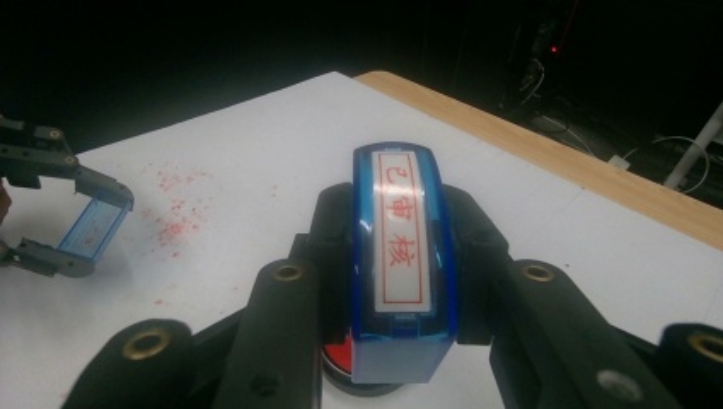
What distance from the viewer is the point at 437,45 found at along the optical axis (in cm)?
136.6

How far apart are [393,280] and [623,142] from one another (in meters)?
1.838

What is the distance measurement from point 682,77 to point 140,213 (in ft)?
5.522

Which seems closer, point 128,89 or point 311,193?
point 311,193

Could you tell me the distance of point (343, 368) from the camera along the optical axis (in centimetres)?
21.4

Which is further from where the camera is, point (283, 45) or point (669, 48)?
point (669, 48)

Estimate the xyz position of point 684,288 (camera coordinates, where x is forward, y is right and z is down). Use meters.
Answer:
(0.273, 0.241, 0.063)

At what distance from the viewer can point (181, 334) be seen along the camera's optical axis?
59 millimetres

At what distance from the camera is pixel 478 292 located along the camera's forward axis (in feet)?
0.255

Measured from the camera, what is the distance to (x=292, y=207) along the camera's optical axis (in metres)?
0.342

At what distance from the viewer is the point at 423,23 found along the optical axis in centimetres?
131.0

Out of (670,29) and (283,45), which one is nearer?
(283,45)

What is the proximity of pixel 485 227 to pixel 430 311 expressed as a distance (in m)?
0.022

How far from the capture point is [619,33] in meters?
1.428

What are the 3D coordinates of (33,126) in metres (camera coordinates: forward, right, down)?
(0.251, -0.223, -0.053)

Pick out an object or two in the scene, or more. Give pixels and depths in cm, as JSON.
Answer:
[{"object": "cap", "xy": [96, 225], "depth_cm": 25.3}, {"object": "blue stamp", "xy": [399, 247], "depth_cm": 8.3}]

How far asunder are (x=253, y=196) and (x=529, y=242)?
250 mm

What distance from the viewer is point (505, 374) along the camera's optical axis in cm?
6.8
